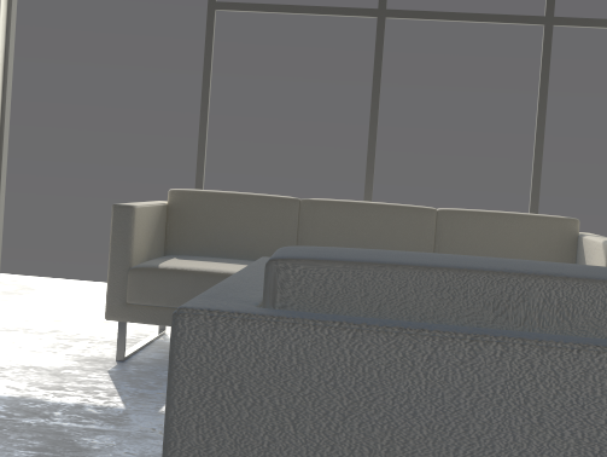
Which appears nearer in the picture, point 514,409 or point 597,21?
point 514,409

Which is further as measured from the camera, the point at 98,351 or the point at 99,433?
the point at 98,351

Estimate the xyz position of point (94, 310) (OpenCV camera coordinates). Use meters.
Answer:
(-1.05, 0.41, 5.35)

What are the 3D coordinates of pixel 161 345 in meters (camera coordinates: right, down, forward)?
(-0.60, 0.49, 4.45)

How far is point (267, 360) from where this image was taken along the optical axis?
3.64 ft

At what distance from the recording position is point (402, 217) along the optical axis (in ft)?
14.7

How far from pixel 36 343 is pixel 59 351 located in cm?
17

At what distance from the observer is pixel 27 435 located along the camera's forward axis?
282 cm

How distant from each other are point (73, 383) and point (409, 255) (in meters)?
2.52

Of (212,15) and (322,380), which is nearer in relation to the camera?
(322,380)

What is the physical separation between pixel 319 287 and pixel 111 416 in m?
2.10

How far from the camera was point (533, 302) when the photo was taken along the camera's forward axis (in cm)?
115

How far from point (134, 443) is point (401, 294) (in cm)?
185

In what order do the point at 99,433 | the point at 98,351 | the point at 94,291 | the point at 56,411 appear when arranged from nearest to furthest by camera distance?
1. the point at 99,433
2. the point at 56,411
3. the point at 98,351
4. the point at 94,291

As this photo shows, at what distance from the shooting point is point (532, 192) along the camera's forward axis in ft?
20.9

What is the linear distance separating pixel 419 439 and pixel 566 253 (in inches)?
136

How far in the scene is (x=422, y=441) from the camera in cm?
110

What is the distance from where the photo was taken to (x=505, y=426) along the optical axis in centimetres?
109

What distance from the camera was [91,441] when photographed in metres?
2.82

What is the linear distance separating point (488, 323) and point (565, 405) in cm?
12

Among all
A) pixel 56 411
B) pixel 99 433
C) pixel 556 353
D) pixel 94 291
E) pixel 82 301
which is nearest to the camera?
pixel 556 353

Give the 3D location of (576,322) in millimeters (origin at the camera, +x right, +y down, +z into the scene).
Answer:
(284, 98, 1149)

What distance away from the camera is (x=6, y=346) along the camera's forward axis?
4.12 metres
